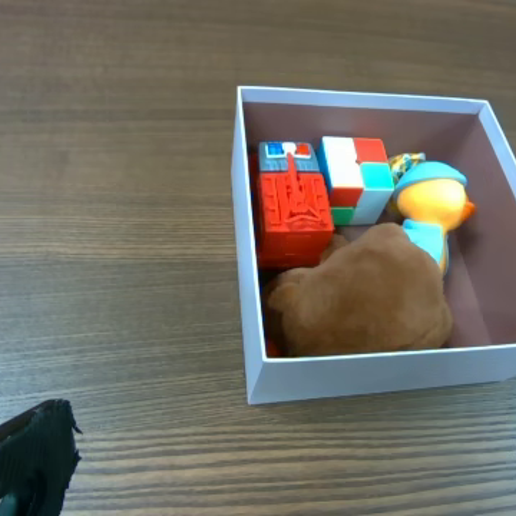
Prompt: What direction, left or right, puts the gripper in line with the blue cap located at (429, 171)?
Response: Right, no doubt.

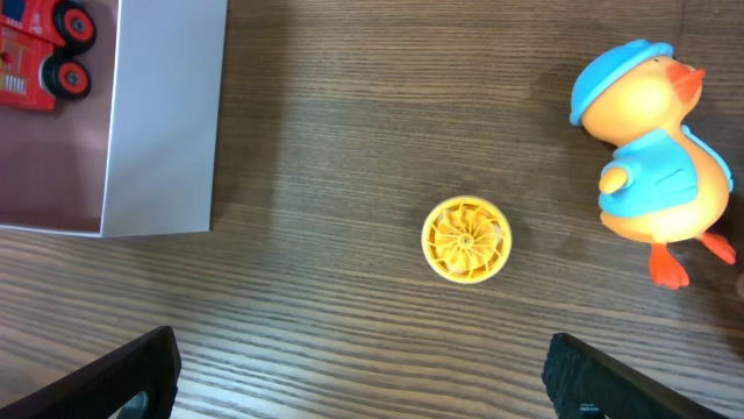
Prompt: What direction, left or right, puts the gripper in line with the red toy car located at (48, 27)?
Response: Left, no doubt.

